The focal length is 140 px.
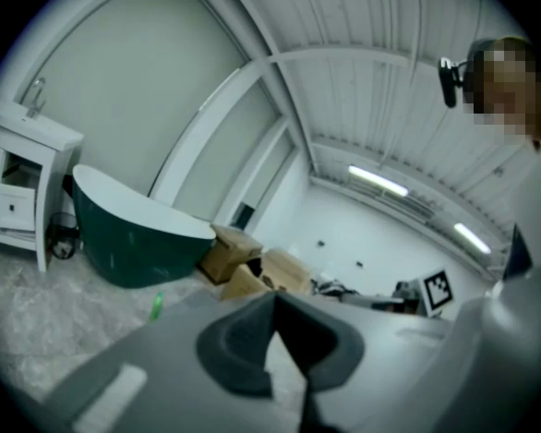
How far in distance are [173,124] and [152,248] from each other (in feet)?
3.914

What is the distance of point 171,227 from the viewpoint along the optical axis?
0.856m

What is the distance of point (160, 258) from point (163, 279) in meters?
0.284

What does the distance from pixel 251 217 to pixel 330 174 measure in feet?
7.974

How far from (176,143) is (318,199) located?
3.429 meters

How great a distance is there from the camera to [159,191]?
1.158m

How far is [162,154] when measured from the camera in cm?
114.7

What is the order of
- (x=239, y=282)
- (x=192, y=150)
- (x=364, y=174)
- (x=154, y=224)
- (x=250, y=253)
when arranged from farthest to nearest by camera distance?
1. (x=364, y=174)
2. (x=250, y=253)
3. (x=192, y=150)
4. (x=239, y=282)
5. (x=154, y=224)

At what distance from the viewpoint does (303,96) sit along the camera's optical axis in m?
1.775

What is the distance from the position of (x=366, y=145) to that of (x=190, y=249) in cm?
290.1

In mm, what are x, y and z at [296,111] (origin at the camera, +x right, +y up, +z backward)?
(440, 1825, -2066)

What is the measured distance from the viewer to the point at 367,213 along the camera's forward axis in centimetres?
312.6

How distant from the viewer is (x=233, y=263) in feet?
4.693

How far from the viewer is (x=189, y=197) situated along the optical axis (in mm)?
1586

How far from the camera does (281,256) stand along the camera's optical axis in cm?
148.7

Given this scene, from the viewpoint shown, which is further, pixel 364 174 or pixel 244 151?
pixel 364 174

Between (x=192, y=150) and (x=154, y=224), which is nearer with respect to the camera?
(x=154, y=224)

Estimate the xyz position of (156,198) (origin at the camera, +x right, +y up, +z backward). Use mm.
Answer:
(-1126, 182, -1160)

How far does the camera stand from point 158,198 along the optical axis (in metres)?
1.171

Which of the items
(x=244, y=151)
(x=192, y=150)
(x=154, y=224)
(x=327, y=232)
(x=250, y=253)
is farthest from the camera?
(x=327, y=232)

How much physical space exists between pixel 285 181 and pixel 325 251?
201.3 cm

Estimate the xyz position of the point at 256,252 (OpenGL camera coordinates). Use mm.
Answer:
(-189, -473, -1783)

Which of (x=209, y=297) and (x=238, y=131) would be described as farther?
(x=238, y=131)
